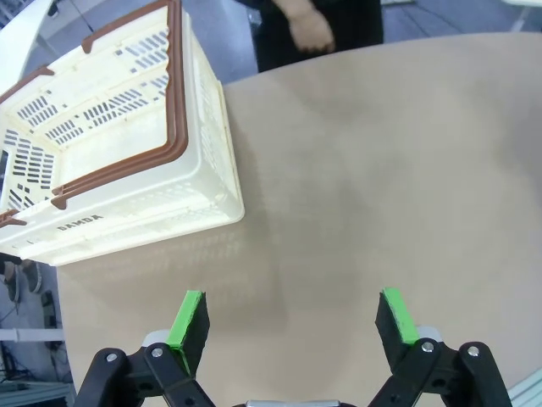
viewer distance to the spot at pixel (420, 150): 40.4 centimeters
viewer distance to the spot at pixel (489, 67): 42.3 centimeters
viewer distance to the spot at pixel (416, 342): 9.0 centimeters
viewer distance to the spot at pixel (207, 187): 30.3 centimeters
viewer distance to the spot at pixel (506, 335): 30.6 centimeters
